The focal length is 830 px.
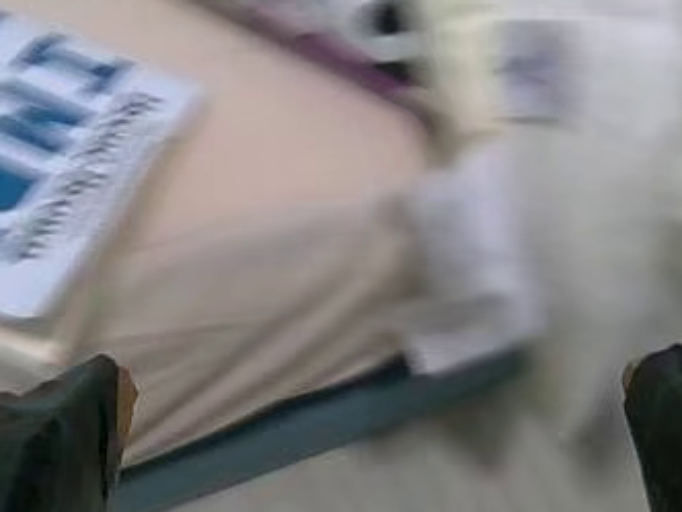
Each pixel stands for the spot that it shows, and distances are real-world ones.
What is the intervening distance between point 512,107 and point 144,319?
18.3 centimetres

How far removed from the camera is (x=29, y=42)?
0.37 metres

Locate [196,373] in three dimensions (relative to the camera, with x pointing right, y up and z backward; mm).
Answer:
(-74, -60, -423)

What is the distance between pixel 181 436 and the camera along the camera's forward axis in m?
0.47

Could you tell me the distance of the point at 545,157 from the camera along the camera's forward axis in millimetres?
373

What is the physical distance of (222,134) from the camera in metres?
0.38

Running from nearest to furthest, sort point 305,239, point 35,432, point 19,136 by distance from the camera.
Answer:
point 35,432 < point 19,136 < point 305,239

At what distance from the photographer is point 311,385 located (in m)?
0.50

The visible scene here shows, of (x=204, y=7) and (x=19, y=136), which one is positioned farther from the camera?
(x=204, y=7)

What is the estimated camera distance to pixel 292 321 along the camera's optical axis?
16.91 inches

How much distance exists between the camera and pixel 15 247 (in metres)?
0.32

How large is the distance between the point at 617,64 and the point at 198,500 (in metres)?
0.54

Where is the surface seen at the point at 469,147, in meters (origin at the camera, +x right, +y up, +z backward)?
(0.054, 0.046, -0.362)

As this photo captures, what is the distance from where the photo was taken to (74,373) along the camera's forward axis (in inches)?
3.73

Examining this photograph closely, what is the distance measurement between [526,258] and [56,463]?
0.35 m

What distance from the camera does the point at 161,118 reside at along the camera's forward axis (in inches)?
14.60

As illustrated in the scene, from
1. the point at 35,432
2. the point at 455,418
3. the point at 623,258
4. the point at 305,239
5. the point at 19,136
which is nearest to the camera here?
the point at 35,432

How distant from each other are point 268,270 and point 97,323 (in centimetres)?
8.2

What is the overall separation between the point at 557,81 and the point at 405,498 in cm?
51.3

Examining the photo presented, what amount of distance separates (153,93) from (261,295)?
105 millimetres

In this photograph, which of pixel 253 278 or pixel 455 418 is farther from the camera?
pixel 455 418

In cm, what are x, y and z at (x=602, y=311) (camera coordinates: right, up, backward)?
(14.5, -3.1, -47.2)

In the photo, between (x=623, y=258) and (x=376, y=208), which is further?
(x=623, y=258)
